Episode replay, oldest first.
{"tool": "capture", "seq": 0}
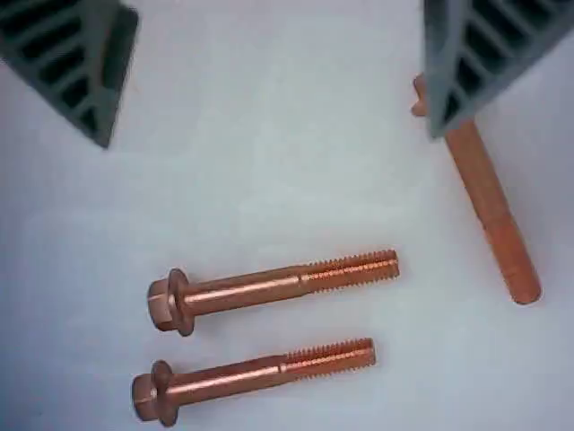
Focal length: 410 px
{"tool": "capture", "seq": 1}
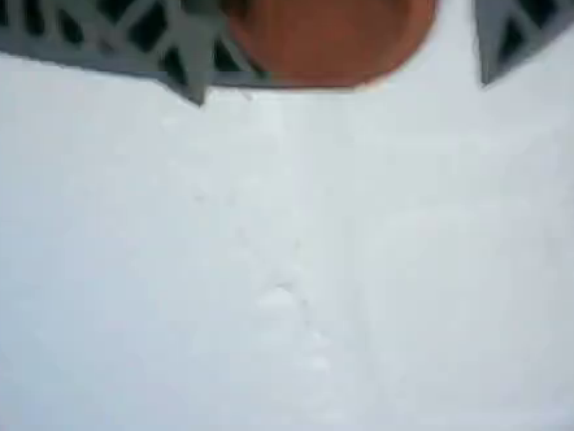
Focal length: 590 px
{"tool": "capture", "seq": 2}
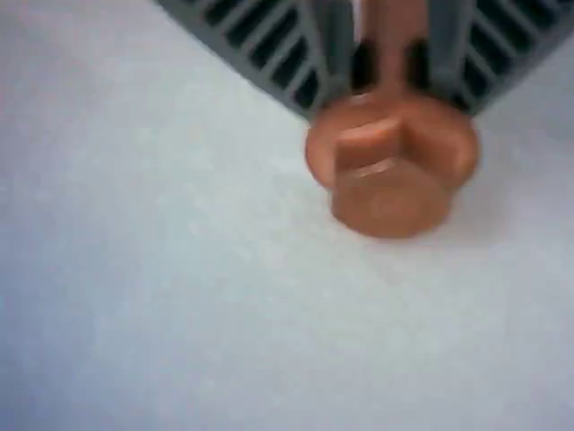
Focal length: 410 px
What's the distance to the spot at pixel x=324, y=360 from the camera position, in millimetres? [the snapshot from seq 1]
The image puts the spot at pixel x=324, y=360 at a depth of 259 millimeters.

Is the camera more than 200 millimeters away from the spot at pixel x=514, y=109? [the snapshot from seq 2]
nope

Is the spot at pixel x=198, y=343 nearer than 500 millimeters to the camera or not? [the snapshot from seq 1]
yep

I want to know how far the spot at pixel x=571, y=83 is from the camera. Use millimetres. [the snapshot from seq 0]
The distance from the camera to the spot at pixel x=571, y=83 is 213 millimeters.

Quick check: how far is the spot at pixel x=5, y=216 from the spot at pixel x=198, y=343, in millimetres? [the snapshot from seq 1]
Taking depth into account, the spot at pixel x=5, y=216 and the spot at pixel x=198, y=343 are 90 millimeters apart.

